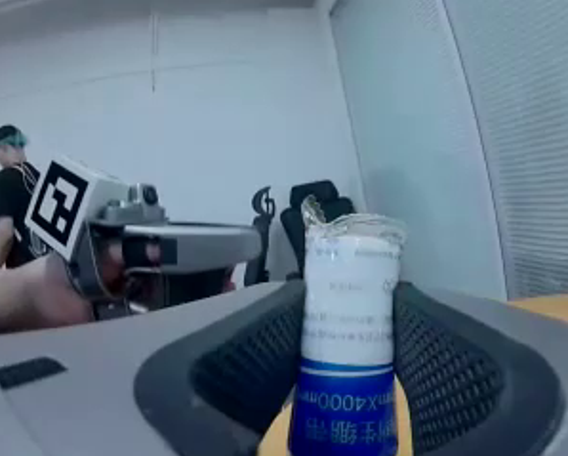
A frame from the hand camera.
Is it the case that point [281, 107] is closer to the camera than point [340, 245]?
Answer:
no
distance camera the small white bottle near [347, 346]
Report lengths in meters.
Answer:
0.09m
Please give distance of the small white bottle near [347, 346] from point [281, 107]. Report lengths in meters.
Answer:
2.10m
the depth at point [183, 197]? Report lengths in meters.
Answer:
2.01m
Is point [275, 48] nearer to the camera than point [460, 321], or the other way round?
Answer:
point [460, 321]
